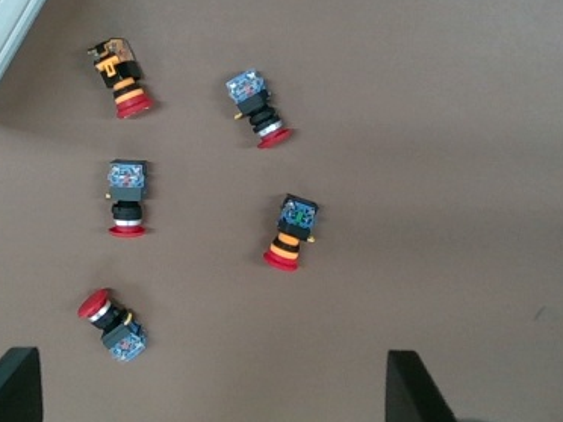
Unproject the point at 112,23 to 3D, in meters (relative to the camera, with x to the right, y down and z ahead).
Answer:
(-0.170, -0.189, 0.568)

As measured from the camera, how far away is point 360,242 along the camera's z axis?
2.127 feet

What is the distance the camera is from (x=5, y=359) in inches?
5.69

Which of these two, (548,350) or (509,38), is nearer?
(509,38)

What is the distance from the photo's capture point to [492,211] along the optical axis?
651 mm

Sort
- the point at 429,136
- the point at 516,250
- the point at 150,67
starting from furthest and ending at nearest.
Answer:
1. the point at 516,250
2. the point at 429,136
3. the point at 150,67

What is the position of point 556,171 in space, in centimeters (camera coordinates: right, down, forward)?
(29.6, -4.4, 64.6)

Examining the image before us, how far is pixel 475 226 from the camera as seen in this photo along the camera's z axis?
65.4 cm

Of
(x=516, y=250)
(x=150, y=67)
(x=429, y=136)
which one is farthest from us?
(x=516, y=250)

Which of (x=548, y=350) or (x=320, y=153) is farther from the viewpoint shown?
(x=548, y=350)

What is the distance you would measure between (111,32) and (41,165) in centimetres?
15.7

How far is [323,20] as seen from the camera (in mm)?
584

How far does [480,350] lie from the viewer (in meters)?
0.693

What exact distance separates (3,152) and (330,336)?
1.334 feet

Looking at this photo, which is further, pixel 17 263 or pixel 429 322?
pixel 429 322

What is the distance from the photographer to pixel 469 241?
658 mm

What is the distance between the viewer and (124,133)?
0.598 meters

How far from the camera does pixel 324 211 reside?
636 mm

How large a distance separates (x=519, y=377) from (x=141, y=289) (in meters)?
0.444

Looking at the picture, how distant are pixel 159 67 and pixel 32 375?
1.564ft

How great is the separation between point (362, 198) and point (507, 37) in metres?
0.225

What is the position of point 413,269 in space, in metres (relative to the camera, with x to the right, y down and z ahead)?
(0.145, 0.064, 0.662)

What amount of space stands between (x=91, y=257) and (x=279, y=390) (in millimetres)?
260
